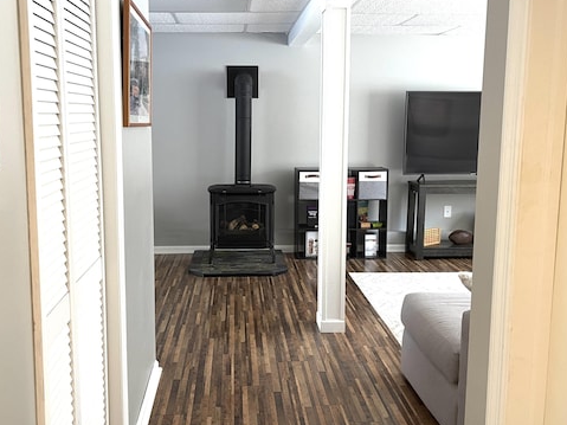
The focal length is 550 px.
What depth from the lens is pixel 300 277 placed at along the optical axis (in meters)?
5.33

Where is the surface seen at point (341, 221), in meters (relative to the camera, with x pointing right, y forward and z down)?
(0.41, 3.93, 0.07)

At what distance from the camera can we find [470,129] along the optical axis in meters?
6.03

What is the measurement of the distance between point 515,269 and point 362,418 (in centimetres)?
182

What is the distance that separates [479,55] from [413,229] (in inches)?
81.2

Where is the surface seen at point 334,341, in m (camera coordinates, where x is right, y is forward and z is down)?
(0.34, 3.83, 0.88)

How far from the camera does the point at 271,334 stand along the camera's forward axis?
3.92 m

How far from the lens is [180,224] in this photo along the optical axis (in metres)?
6.22

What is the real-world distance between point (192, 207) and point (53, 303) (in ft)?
16.0

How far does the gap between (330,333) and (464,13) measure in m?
2.97

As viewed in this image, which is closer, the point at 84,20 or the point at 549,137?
the point at 549,137

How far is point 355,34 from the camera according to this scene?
603 centimetres

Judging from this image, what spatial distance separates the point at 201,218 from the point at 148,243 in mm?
3282

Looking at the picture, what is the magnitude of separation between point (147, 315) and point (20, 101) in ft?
6.66

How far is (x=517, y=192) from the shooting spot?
4.08 feet

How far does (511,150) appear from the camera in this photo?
125 cm

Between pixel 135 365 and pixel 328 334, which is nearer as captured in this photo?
pixel 135 365

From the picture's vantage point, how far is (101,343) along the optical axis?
6.55ft

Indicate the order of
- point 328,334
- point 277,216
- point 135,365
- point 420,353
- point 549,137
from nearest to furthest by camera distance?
point 549,137 < point 135,365 < point 420,353 < point 328,334 < point 277,216

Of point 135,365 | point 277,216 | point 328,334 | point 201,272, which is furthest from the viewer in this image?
point 277,216

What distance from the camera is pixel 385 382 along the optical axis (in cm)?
324

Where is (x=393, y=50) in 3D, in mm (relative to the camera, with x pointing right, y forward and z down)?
(1218, 6114, -1801)

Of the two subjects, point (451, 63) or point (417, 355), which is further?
point (451, 63)
